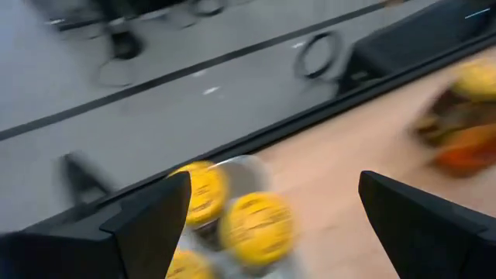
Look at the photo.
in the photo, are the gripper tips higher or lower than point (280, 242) higher
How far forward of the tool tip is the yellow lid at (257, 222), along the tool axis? ~1.9 inches
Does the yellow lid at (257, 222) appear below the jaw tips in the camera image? yes
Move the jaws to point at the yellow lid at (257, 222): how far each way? 0.2 inches to the left, 2.2 inches down
